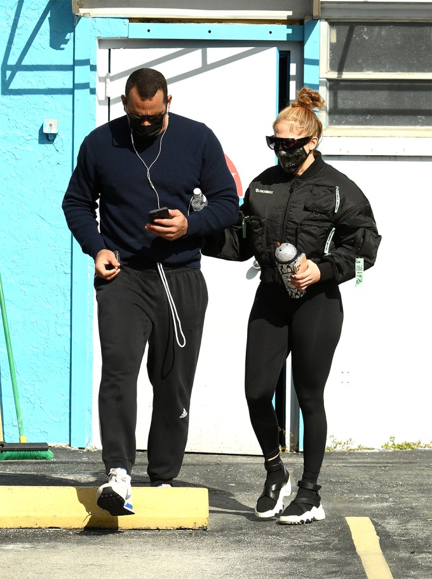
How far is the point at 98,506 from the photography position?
25.6 feet

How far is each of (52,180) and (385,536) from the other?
506 centimetres

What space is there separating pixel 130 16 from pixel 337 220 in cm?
427

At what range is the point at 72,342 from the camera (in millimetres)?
12203

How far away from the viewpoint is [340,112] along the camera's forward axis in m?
12.3

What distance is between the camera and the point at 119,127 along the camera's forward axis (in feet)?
27.2

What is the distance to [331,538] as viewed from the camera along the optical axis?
305 inches

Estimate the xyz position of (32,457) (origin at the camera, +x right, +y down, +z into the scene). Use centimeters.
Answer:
(-116, 107, 1120)

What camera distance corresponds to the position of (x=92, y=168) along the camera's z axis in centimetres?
821

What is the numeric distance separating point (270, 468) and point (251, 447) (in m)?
3.75

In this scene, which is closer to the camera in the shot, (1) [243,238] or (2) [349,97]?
(1) [243,238]

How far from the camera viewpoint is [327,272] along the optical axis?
8.10m

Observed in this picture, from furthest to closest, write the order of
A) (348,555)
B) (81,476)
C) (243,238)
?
1. (81,476)
2. (243,238)
3. (348,555)

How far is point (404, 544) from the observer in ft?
24.8

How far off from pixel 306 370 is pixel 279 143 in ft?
3.52

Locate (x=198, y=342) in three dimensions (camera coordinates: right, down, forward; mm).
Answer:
(-83, 251, 8437)

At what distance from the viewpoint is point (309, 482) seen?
834cm

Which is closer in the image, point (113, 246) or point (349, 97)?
point (113, 246)

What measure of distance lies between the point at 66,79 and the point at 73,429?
95.0 inches

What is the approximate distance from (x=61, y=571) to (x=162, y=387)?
73.6 inches

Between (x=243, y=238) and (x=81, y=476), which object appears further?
(x=81, y=476)

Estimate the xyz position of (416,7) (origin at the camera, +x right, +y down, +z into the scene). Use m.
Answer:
(1.36, -1.92, 12.05)

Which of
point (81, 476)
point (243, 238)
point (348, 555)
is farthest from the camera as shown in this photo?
point (81, 476)
